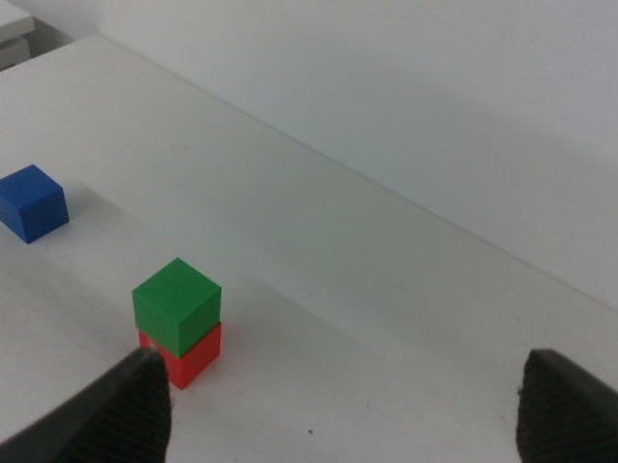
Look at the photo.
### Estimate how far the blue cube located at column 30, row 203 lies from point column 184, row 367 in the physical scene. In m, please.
0.230 metres

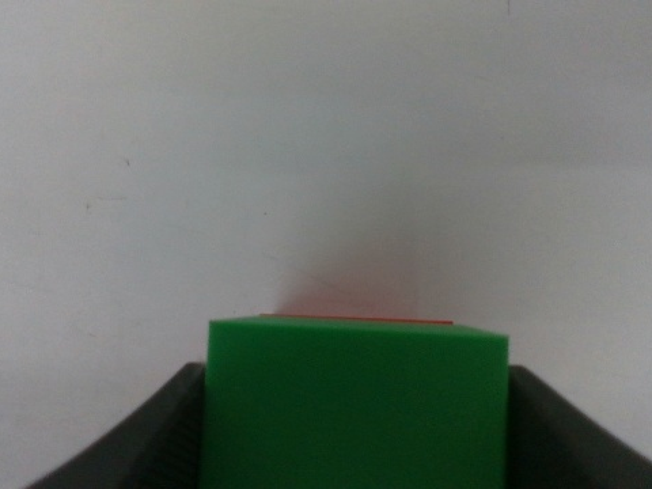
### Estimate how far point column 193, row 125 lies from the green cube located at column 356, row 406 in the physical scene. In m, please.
0.138 metres

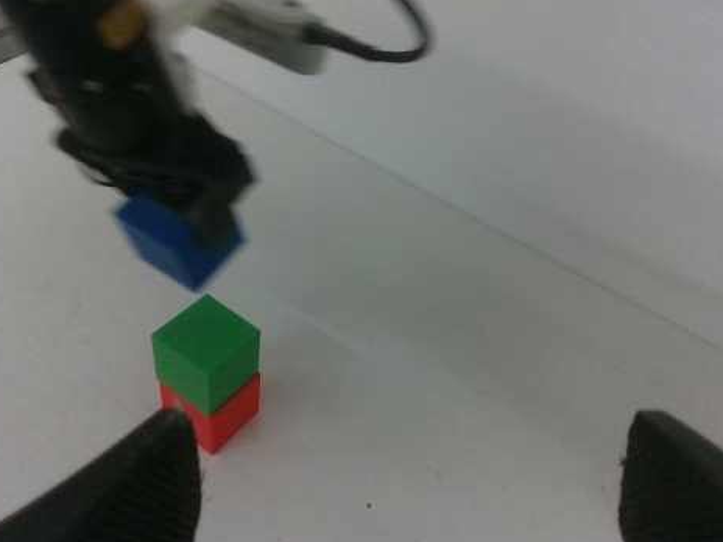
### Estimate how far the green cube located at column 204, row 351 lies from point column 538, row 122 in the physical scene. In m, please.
0.384 metres

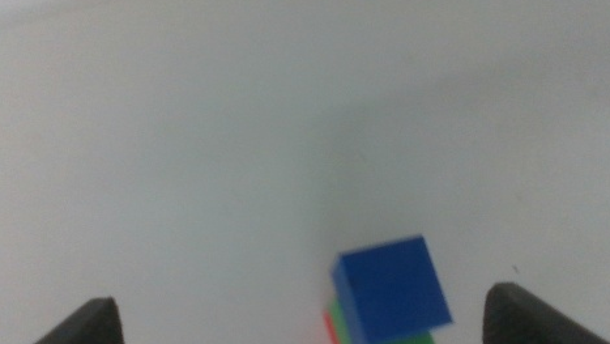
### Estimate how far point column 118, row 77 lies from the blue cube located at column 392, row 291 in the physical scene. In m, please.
0.351 metres

